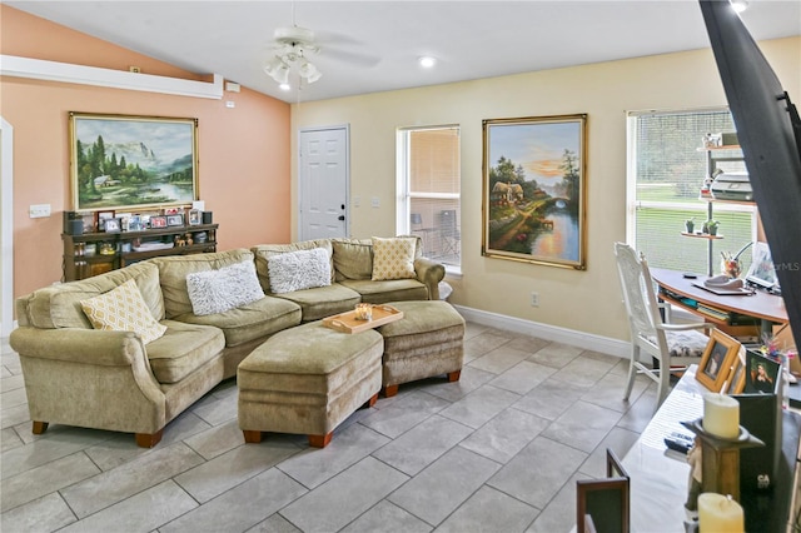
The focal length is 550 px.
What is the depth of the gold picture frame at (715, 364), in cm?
185.7
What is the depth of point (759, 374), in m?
1.506
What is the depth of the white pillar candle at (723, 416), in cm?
95.4
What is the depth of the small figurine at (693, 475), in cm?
104.3
